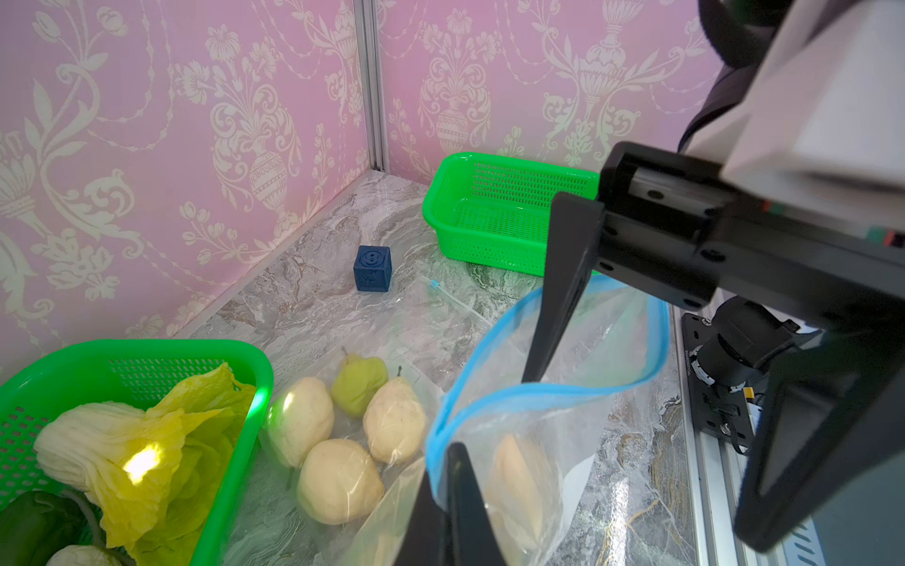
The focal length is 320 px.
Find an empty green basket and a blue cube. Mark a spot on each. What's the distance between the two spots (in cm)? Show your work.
Empty green basket: at (489, 206), depth ≈ 73.5 cm
Blue cube: at (373, 267), depth ≈ 52.4 cm
Gap in the image plane ≈ 25.8 cm
Depth gap = 73.5 − 52.4 = 21.1 cm
Total distance = √(gap in the image plane² + depth gap²) = √(25.8² + 21.1²) = 33.3 cm
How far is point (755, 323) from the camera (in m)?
0.384
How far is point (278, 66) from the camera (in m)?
0.522
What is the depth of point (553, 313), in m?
0.130
